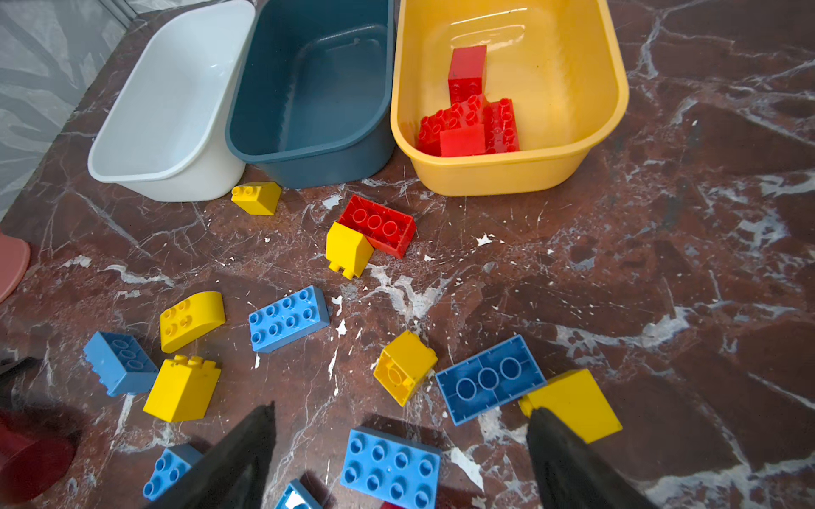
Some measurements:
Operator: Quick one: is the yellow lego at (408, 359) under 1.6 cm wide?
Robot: no
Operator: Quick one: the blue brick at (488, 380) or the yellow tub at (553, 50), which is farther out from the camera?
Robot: The yellow tub is further.
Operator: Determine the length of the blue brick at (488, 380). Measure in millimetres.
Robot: Around 65 mm long.
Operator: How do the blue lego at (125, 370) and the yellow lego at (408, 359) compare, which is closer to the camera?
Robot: The yellow lego, I think.
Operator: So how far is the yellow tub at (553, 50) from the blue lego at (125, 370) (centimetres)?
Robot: About 49.3 cm apart.
